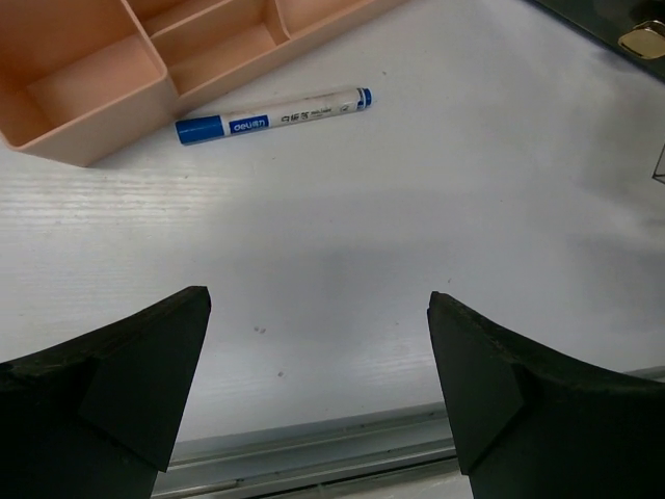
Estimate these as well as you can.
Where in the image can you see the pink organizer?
99,130
